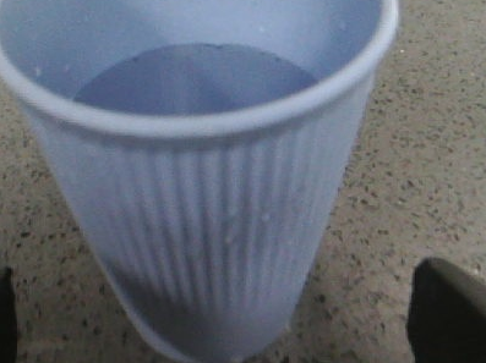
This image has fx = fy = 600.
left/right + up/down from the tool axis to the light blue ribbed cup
0.4 cm to the left, 2.0 cm up
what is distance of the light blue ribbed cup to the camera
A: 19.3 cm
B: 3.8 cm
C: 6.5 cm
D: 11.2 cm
D: 11.2 cm
